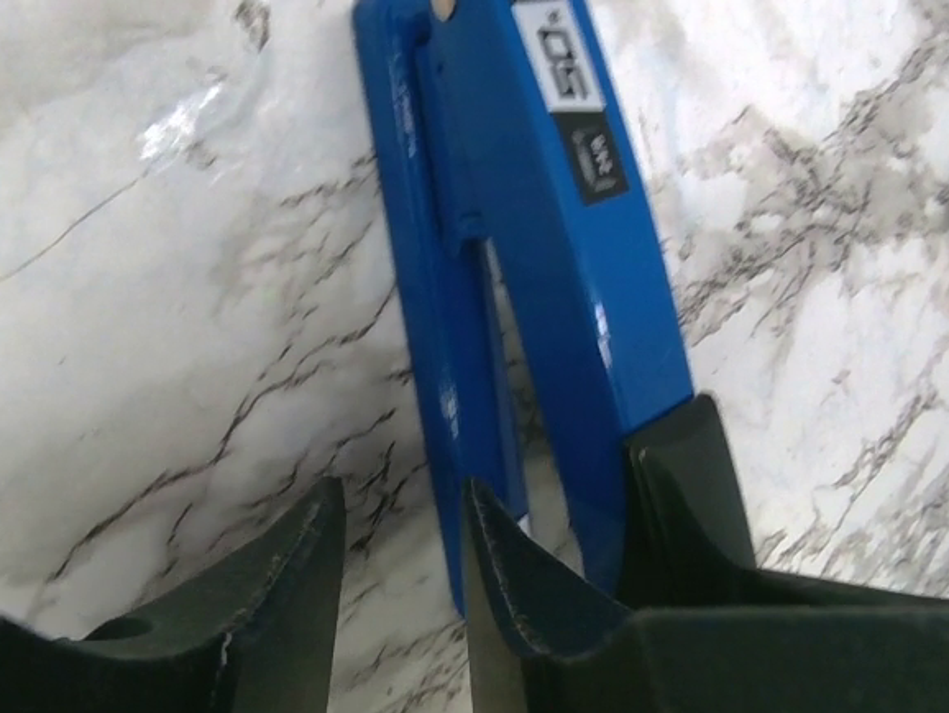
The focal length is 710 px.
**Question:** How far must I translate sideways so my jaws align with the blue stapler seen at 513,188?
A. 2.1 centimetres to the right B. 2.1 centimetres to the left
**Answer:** A

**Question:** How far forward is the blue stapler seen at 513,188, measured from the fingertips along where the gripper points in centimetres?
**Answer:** 2.4 centimetres

